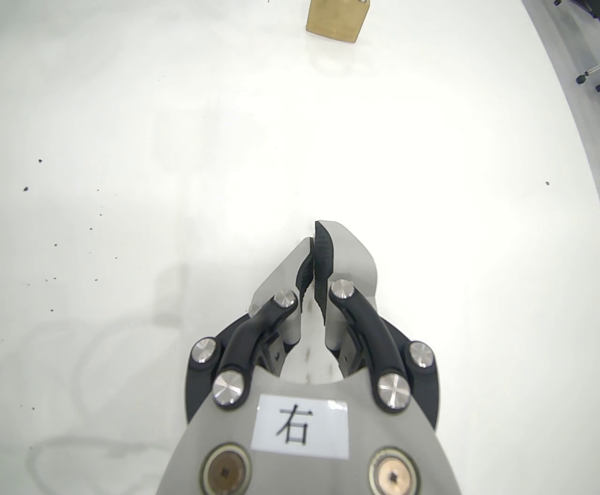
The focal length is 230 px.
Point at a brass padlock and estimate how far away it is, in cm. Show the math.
Location: (337, 20)
Endpoints: (308, 12), (363, 22)
Size in pixels = √((363 − 308)² + (22 − 12)²) = 56 px
Real size ≈ 4.4 cm
Distance = focal length × real size / size in pixels = 230 × 4.4 / 56 = 18.1 cm
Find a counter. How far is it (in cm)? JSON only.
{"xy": [141, 141], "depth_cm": 14.3}
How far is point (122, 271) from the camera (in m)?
0.13
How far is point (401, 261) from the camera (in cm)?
15.3
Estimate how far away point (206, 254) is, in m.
0.14
